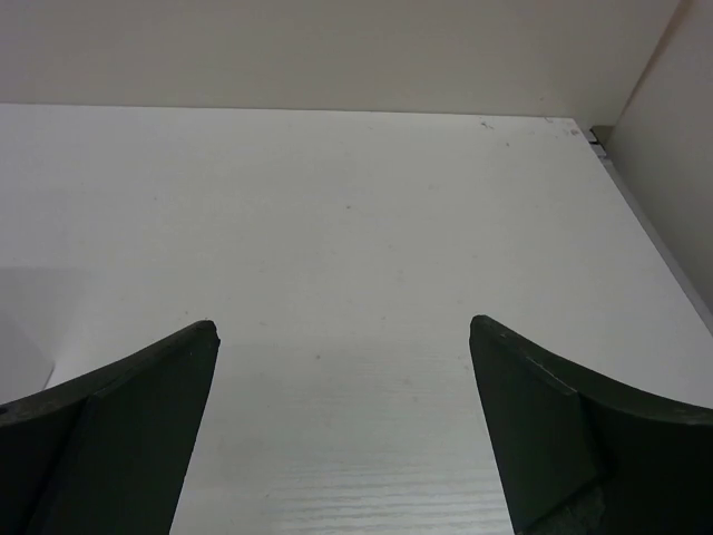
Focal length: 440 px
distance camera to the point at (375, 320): 0.316 metres.
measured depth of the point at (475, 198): 0.411 metres.
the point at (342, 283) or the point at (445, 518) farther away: The point at (342, 283).
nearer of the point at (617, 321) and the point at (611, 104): The point at (617, 321).
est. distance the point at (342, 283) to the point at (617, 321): 0.205 metres.
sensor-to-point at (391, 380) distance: 0.285 metres.
